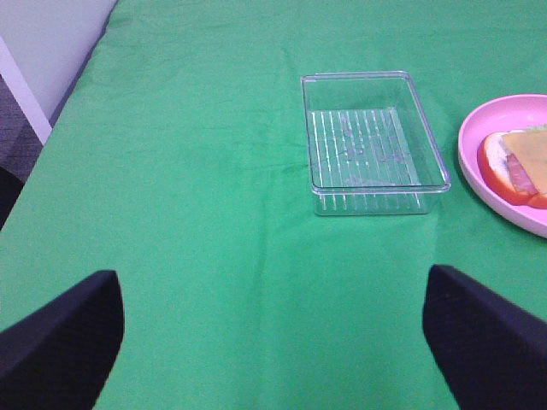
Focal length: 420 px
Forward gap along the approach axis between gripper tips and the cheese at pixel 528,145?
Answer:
About 34.2 centimeters.
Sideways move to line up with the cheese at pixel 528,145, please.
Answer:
Right: 28.3 centimeters.
